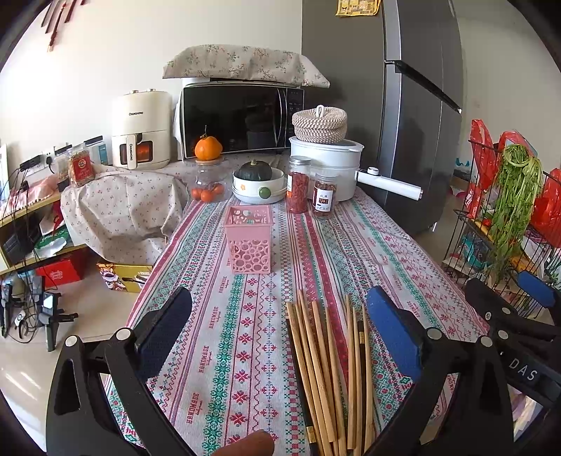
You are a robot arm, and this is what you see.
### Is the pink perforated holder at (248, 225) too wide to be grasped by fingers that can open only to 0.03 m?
Yep

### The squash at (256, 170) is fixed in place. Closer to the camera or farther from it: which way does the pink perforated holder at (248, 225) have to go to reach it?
Farther

